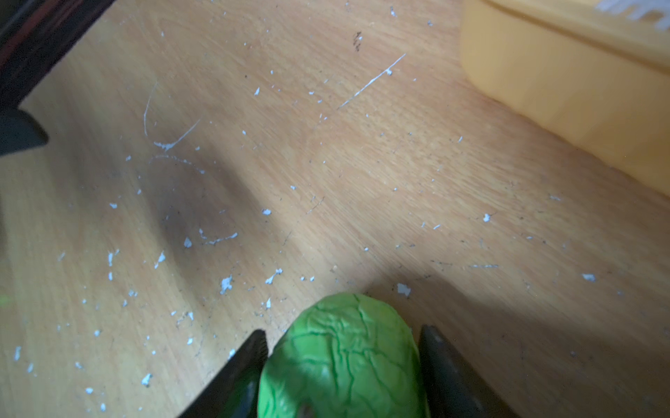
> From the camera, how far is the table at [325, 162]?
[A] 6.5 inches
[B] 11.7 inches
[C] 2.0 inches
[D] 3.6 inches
[A] 6.5 inches
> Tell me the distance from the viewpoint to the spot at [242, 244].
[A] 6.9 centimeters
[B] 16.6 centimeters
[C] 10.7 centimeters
[B] 16.6 centimeters
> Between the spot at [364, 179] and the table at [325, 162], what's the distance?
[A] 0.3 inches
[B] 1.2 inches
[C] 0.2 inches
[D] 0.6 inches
[B] 1.2 inches
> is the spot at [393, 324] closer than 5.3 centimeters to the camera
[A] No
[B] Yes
[A] No
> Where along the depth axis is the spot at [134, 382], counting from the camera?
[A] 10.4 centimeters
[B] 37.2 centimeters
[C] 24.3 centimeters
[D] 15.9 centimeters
[D] 15.9 centimeters
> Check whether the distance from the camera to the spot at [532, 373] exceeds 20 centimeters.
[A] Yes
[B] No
[B] No
